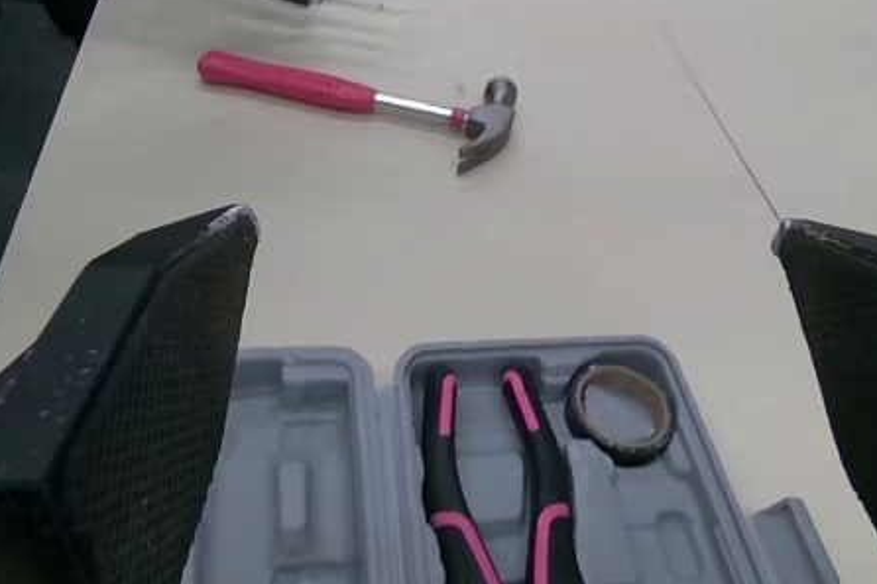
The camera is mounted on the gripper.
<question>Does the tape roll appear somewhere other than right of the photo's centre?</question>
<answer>no</answer>
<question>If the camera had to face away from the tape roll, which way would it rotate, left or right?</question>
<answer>left</answer>
